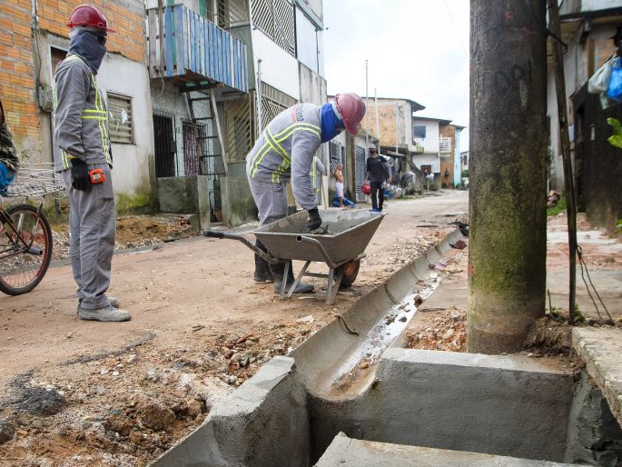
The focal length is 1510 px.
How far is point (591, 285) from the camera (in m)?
7.750
